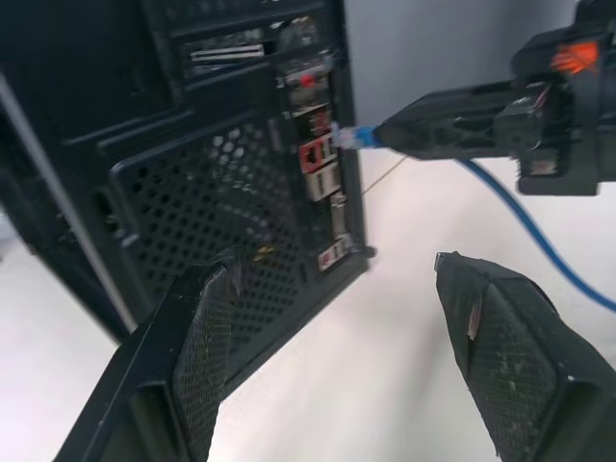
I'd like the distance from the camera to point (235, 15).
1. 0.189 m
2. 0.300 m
1
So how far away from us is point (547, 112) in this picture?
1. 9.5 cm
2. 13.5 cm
2
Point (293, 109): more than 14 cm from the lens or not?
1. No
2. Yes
2
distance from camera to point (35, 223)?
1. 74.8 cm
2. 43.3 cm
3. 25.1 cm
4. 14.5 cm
2
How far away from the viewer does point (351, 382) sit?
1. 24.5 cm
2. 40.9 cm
1
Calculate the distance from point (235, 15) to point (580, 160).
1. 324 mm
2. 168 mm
2
